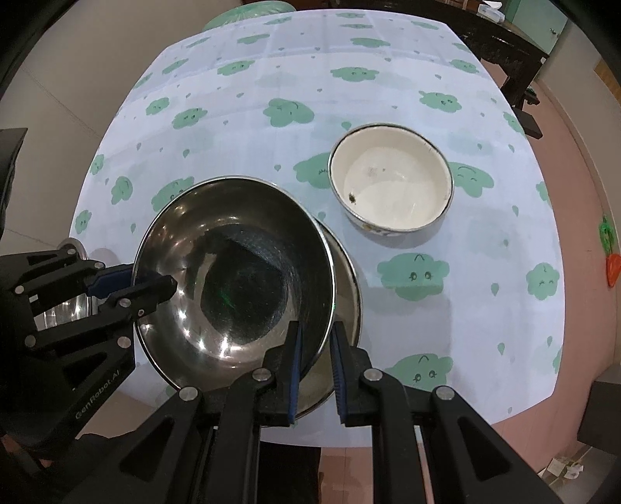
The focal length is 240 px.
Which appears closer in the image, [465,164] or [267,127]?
[465,164]

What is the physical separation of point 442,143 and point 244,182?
23.1 cm

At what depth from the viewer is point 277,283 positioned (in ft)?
0.490

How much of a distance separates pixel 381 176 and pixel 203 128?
0.239 m

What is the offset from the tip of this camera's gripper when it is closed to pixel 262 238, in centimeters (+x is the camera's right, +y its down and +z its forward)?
(-3.3, -5.4, 1.8)

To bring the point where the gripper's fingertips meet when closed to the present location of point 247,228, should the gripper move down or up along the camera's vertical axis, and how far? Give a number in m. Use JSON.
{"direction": "up", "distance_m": 0.061}

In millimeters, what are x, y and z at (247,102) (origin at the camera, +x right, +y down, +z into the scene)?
(-89, -223, 257)

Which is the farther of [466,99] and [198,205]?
[466,99]

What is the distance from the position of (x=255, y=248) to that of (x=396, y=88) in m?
0.287

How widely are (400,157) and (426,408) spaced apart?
224mm

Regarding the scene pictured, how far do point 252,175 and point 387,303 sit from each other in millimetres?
188

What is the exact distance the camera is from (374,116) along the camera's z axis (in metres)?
0.234

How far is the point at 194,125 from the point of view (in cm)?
25.9

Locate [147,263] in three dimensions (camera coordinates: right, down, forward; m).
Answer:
(-0.109, -0.002, 0.128)

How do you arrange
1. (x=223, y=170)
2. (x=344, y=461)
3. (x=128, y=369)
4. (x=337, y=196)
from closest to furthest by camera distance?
(x=128, y=369), (x=337, y=196), (x=223, y=170), (x=344, y=461)

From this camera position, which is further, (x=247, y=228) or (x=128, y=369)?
(x=247, y=228)

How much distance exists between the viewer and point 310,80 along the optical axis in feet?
0.837

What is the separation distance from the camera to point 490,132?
216mm

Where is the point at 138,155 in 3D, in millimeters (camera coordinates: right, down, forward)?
(-273, -174, 266)

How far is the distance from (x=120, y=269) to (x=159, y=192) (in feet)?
0.587

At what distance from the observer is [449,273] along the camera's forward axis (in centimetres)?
19.6

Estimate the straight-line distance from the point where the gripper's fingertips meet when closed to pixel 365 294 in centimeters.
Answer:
8.7

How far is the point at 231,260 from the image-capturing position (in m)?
0.152

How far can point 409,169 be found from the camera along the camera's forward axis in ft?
0.716

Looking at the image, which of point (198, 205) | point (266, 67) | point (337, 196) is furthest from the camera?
point (266, 67)

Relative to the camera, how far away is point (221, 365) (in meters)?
0.136

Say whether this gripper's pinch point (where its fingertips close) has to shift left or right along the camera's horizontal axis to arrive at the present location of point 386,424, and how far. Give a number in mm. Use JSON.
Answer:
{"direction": "right", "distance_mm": 19}
